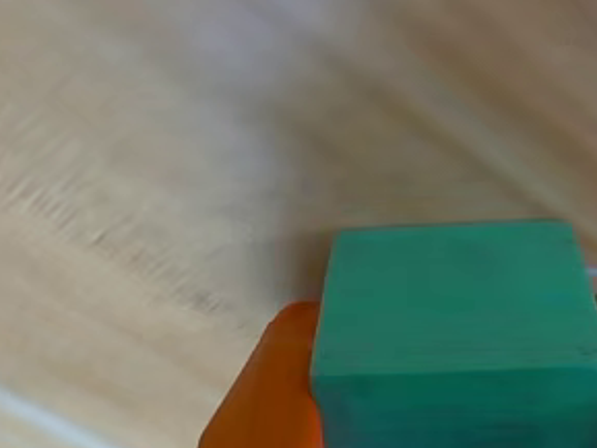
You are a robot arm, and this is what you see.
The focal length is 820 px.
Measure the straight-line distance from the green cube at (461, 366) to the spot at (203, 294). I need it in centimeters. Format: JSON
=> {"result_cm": 6.0}
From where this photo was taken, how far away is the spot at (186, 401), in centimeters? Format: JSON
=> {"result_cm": 16.5}
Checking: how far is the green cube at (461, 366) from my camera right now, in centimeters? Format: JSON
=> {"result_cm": 10.7}
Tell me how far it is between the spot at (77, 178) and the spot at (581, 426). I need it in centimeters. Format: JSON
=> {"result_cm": 9.1}
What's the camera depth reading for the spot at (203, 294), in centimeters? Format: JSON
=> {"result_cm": 15.2}
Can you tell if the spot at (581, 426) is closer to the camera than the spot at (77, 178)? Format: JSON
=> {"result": true}
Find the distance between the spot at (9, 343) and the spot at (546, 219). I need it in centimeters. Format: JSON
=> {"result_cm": 10.4}
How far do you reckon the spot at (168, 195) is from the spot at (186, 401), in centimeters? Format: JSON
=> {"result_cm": 4.6}
